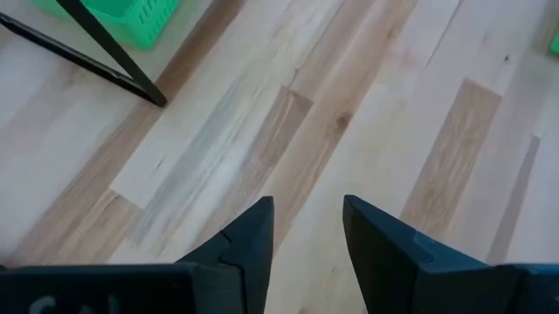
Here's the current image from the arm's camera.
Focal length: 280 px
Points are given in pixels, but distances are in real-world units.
Between point <376, 187> and point <320, 74>, the distance is 137 millimetres.
The depth at point <376, 187> is 286 millimetres.
Looking through the camera, point <279, 24> is about 329 millimetres away.
Between point <229, 243> and point <487, 19>, the distance is 421 millimetres.
Along the camera's viewing axis, point <265, 36> is 325 millimetres out.
